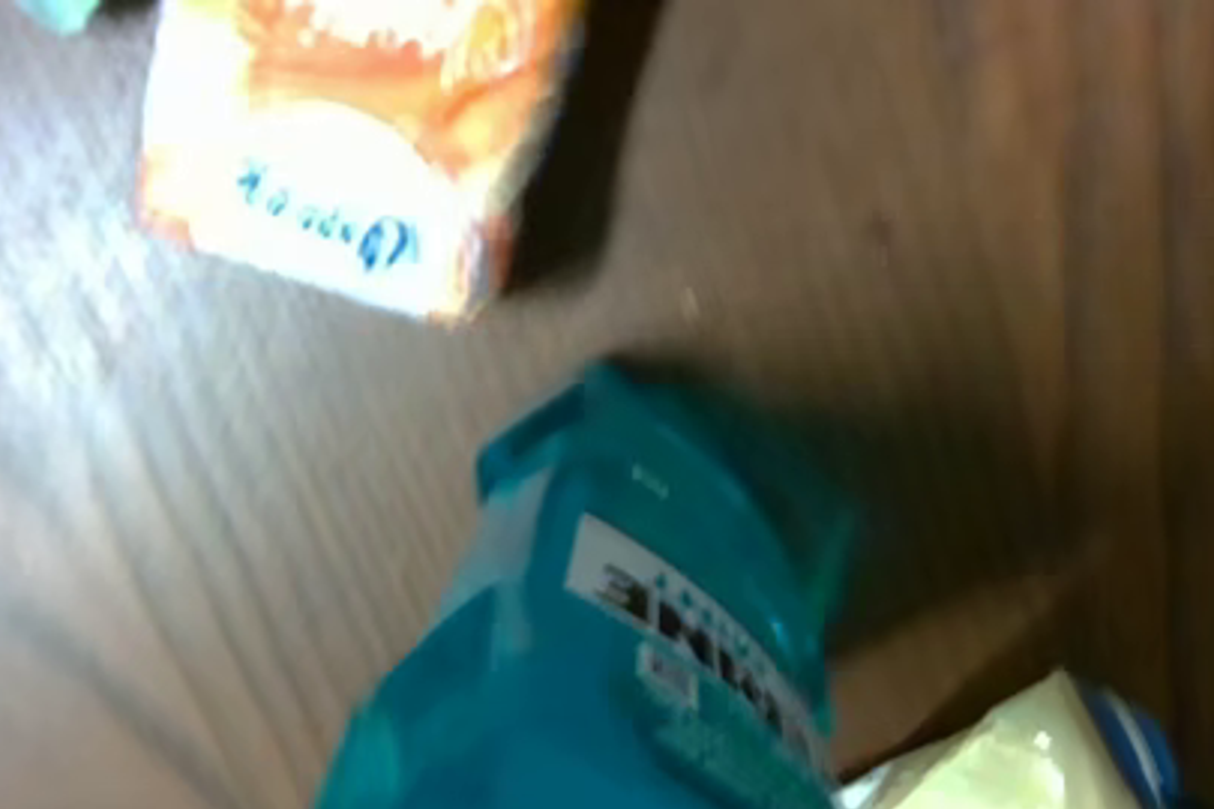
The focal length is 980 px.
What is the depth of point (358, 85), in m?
0.134
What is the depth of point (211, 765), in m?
0.208
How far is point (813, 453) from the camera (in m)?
0.185
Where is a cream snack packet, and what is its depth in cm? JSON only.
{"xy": [343, 124], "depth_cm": 13.5}
